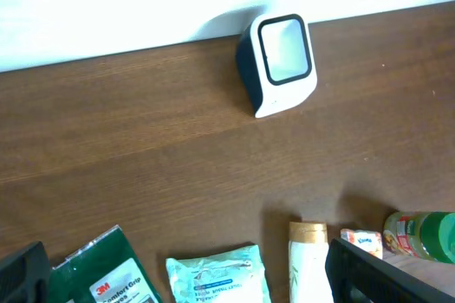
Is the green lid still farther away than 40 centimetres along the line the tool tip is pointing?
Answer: no
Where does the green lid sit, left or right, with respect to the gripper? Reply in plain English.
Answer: Confirmed: right.
